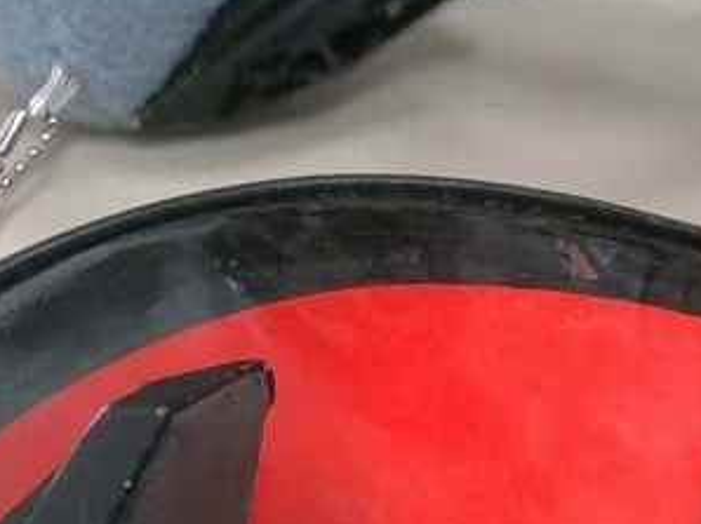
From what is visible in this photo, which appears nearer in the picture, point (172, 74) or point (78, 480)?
point (78, 480)

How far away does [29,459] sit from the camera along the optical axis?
119mm

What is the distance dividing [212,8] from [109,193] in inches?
1.53

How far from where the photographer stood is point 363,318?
0.13 meters

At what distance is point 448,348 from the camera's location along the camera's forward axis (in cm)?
12.7

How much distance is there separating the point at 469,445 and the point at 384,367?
0.02 metres

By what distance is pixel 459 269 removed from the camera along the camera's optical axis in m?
0.14

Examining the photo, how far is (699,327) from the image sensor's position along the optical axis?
0.417ft

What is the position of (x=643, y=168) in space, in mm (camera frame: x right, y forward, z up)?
(59, 181, 19)

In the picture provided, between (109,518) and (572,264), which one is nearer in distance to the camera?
(109,518)

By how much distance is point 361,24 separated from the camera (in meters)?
0.18

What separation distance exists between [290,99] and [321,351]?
88 mm

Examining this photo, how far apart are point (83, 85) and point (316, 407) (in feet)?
0.29

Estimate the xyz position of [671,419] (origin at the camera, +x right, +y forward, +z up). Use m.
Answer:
(0.042, 0.115, -0.020)

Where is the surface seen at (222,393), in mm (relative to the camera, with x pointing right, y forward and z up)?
(-12, 94, -13)

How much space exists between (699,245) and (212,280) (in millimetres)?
75

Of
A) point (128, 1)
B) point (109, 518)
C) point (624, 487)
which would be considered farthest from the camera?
point (128, 1)

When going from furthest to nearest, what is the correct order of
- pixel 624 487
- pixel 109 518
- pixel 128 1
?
pixel 128 1 > pixel 624 487 > pixel 109 518

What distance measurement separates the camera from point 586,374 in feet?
0.40

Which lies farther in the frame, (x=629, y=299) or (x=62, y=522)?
(x=629, y=299)

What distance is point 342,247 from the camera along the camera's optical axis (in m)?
0.14

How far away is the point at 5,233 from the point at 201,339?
5.7 cm

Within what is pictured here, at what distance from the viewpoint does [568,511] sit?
0.349 feet
